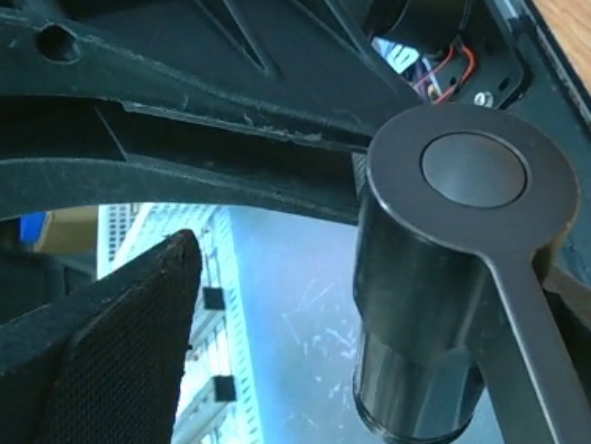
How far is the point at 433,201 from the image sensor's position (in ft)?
0.323

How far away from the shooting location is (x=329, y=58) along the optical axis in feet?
0.502

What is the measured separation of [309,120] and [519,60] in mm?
333

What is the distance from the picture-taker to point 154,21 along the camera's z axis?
0.160 metres

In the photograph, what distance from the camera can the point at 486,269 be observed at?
0.303 feet

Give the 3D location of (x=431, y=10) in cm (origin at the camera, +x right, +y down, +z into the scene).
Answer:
(9.5, -14.7, 45.0)

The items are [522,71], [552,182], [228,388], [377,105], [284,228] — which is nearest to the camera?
[552,182]

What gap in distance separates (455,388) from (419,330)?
0.020 meters

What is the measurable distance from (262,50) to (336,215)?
0.134 ft

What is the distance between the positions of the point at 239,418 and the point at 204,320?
0.125 m

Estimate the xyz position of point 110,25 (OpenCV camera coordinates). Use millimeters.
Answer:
(-42, -45, 158)

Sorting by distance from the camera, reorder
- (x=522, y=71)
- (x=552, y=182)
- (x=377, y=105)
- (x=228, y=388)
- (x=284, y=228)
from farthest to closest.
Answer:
1. (x=228, y=388)
2. (x=284, y=228)
3. (x=522, y=71)
4. (x=377, y=105)
5. (x=552, y=182)

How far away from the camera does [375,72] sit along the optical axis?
0.150 m

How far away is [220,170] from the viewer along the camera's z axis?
0.528ft

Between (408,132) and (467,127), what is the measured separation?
0.010 m

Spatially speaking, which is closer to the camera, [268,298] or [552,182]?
[552,182]

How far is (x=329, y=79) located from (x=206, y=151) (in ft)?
0.117

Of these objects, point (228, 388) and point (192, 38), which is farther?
point (228, 388)

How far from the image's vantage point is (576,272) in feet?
1.244

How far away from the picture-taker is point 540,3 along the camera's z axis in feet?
1.385

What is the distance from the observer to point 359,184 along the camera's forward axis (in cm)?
15.1

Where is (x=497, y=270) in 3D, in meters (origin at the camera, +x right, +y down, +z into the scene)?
(0.028, 0.007, 0.091)

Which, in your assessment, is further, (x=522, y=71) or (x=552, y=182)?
(x=522, y=71)
